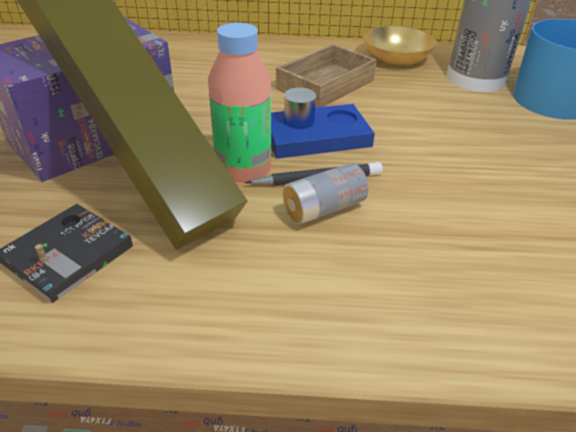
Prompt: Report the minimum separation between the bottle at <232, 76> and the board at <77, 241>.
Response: 105 mm

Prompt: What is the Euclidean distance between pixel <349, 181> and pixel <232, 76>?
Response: 120 mm

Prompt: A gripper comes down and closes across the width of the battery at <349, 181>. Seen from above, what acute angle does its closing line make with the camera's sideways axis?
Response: 59°

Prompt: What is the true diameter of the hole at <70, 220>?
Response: 14 mm

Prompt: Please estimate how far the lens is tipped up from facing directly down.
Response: 50°

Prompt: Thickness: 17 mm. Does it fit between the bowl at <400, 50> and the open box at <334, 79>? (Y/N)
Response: Y

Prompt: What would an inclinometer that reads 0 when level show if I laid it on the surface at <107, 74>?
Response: 31°

